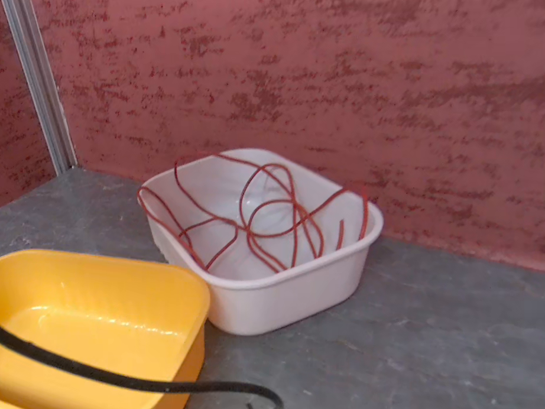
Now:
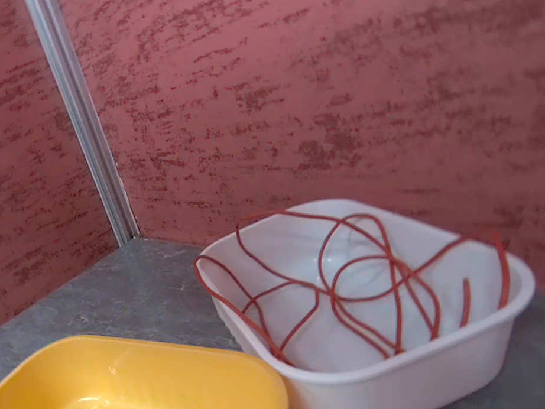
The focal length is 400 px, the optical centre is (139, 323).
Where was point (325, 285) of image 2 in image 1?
[243, 222]
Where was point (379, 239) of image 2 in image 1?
[287, 186]
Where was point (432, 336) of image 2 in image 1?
[314, 260]
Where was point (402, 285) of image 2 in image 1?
[300, 225]
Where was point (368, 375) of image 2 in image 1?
[267, 283]
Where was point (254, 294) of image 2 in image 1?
[185, 226]
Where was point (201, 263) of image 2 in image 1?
[143, 193]
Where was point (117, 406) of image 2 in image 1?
[65, 314]
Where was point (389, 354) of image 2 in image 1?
[283, 271]
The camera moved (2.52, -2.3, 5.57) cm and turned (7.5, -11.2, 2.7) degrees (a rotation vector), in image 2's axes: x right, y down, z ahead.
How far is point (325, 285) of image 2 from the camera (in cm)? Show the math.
Match in image 1: (243, 222)
Lens distortion: small, but non-square pixels can throw off triangulation
Depth by eye: about 38.6 cm
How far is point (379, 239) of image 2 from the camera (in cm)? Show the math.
Match in image 1: (287, 186)
Lens distortion: small, but non-square pixels can throw off triangulation
Depth by eye: about 34.8 cm
